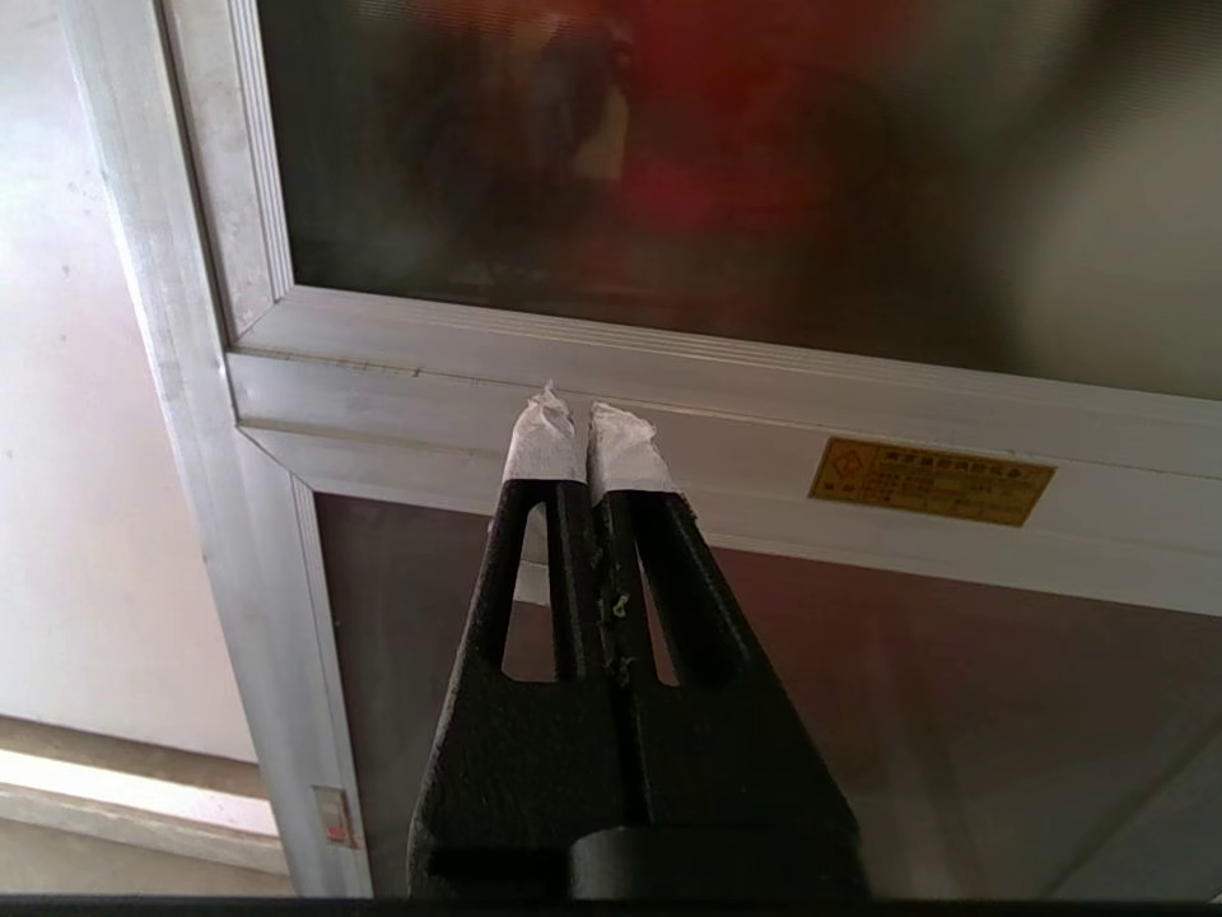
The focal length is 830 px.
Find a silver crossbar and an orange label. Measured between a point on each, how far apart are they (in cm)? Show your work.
Silver crossbar: at (777, 409), depth ≈ 34.3 cm
Orange label: at (928, 480), depth ≈ 34.8 cm
Gap in the image plane ≈ 7.3 cm
Depth gap = 34.8 - 34.3 = 0.5 cm
Total distance = √(gap in the image plane² + depth gap²) = √(7.3² + 0.5²) = 7.3 cm
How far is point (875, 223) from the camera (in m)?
0.303
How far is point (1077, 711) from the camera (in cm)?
41.7
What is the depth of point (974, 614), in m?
0.389
